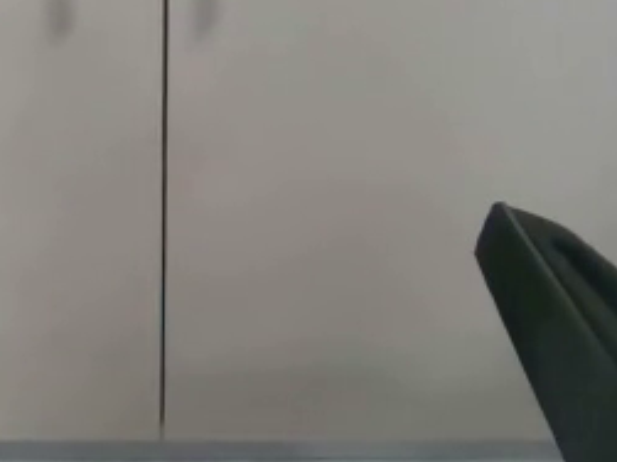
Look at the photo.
1. Compute the depth of the point at [355, 55] in camera coordinates.
45.1 cm
2. Check whether the point at [406, 291] lies at a greater depth than the point at [254, 178]. True or false?
true
3. how far away is the point at [190, 25] from the camera in this shot
41.9 cm
4. depth of the point at [212, 13]
41.6 cm
5. Is the point at [259, 404] more remote from the camera than the point at [13, 190]? True or false?
true
6. Roughly how far is the point at [212, 13] from the point at [254, 178] in the actual scene?
11.2 cm
